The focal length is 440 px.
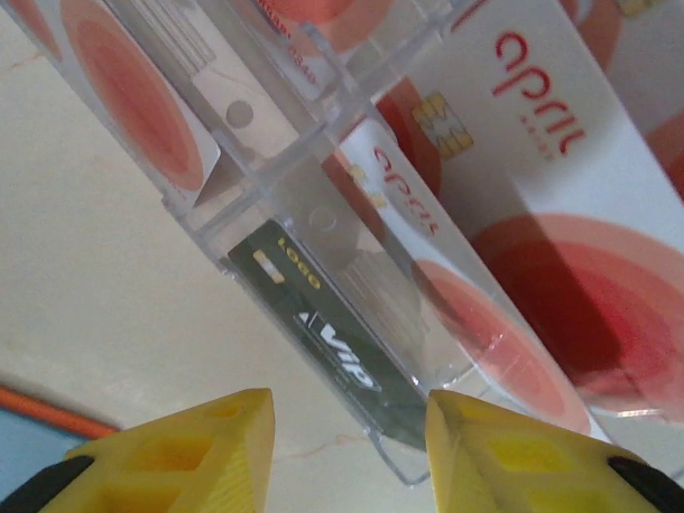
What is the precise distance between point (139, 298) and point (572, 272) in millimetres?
133

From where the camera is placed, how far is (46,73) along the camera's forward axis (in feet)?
0.451

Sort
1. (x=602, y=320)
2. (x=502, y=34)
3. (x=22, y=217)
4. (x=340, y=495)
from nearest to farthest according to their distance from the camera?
(x=502, y=34)
(x=602, y=320)
(x=22, y=217)
(x=340, y=495)

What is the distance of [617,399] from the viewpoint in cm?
9.1

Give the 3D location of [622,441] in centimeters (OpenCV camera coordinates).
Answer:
(10.9, 7.2, 17.0)

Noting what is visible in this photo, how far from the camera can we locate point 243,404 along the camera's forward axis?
3.26 inches

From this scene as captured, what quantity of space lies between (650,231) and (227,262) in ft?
0.377

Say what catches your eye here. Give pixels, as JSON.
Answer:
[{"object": "clear plastic rack", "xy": [269, 151]}, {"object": "dark VIP card", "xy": [325, 342]}]

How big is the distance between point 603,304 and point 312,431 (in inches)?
4.59

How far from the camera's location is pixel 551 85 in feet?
0.198

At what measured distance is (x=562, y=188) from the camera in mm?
69

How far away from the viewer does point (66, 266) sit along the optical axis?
14.8 centimetres

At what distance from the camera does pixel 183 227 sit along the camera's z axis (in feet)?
0.480

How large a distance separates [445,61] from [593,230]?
3.6 centimetres

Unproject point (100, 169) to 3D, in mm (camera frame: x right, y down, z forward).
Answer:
(-79, -28, 143)

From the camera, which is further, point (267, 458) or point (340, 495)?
point (340, 495)

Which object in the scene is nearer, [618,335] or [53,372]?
[618,335]

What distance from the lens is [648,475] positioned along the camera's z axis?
60 mm
